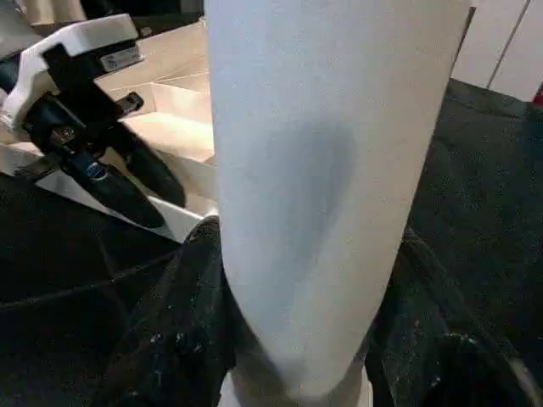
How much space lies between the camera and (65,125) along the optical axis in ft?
0.707

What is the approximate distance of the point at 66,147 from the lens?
213mm

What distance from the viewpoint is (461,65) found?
0.690m

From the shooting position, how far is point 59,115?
0.214 metres

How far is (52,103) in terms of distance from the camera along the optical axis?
21.2cm

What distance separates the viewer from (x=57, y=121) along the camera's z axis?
0.702 feet

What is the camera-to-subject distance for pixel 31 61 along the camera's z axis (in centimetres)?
19.1

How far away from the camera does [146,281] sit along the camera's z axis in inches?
9.36

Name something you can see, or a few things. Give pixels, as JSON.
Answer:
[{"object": "leg", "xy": [315, 186]}]
